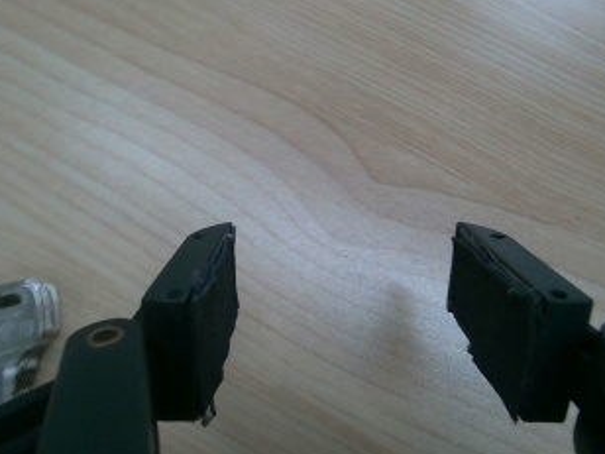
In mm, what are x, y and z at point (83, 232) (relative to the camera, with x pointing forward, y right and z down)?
(140, -72, 2)

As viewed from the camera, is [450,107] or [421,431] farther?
[450,107]

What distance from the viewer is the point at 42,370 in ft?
0.419

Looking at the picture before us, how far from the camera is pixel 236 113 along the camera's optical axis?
0.505 feet

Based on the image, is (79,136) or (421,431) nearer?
(421,431)

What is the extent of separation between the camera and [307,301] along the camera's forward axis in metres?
0.133

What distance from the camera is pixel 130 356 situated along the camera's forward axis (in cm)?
6.1

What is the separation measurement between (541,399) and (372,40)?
13.7 centimetres

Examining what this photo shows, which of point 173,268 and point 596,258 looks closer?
point 173,268

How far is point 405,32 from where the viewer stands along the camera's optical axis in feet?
0.540

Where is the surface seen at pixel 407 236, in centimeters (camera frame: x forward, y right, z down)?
(13.9, 3.4, 0.3)

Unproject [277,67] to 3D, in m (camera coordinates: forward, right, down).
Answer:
(0.160, -0.009, -0.060)

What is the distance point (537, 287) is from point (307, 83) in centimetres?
11.4

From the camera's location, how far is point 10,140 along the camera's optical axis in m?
0.151

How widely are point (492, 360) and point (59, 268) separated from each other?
0.128 metres

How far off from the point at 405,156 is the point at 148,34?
0.357 feet

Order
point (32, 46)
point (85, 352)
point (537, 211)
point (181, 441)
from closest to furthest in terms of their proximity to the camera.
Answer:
point (85, 352)
point (181, 441)
point (537, 211)
point (32, 46)

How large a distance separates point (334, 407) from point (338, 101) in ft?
0.339

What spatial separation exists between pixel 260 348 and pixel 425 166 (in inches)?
3.23

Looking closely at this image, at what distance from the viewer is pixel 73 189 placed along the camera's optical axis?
145mm

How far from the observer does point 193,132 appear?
0.497 ft

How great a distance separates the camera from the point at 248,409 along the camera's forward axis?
0.124 m

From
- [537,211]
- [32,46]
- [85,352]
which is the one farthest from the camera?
[32,46]
